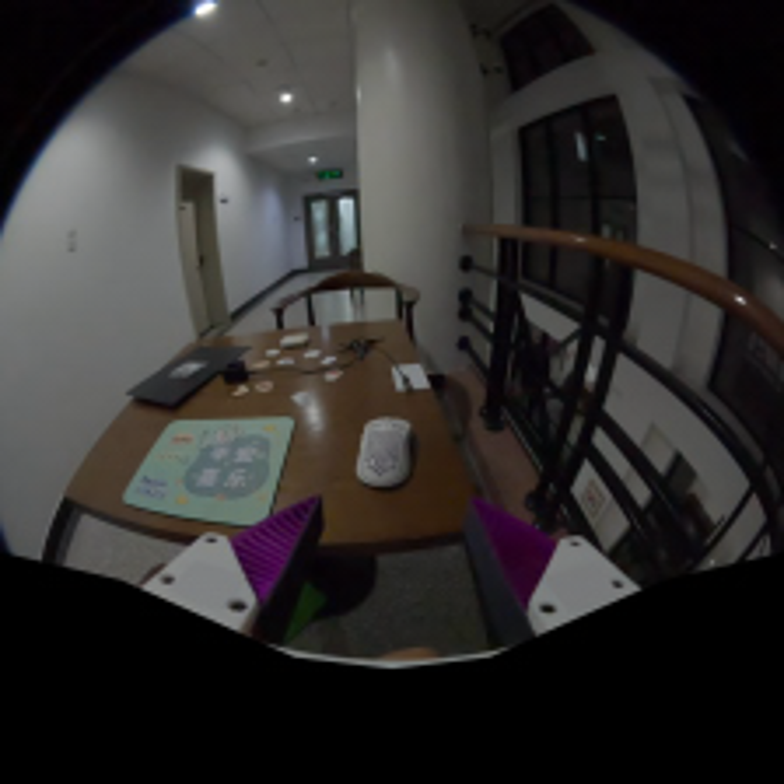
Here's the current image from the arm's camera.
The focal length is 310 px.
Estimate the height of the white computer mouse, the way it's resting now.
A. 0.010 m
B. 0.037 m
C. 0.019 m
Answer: B.
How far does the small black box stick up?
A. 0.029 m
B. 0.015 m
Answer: A.
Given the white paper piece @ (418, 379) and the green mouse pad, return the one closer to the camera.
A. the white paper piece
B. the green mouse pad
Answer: B.
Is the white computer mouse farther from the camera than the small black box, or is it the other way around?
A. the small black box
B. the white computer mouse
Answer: A.
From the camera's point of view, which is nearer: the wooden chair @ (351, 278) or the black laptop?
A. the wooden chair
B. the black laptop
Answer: B.
